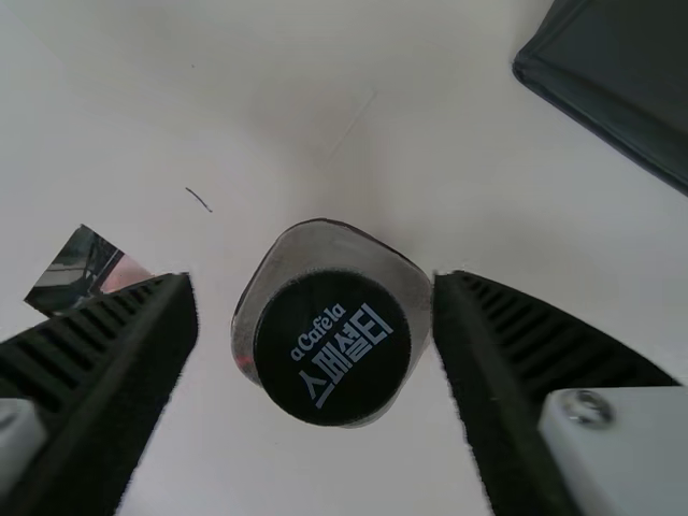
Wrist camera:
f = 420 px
Query: Depth check: which is nearer the camera, the spot at pixel 32,388 or the upright coffee bottle near 334,346?
Result: The spot at pixel 32,388
Query: Estimate the camera's range to the spot at pixel 395,459.
Result: 10.4 inches
Query: Tell me the distance between the camera and the spot at pixel 421,148.
Result: 10.7 inches
Query: In this picture, how far from the camera is the spot at pixel 294,339?
Result: 4.0 inches
